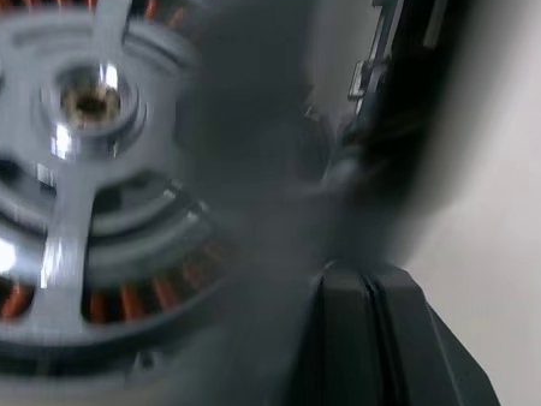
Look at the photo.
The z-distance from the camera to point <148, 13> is 138mm.
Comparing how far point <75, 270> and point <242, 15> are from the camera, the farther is point <242, 15>.
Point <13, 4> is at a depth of 127mm.
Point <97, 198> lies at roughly 115mm from the camera.
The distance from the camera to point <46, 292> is 103mm.
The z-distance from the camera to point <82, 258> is 108mm.
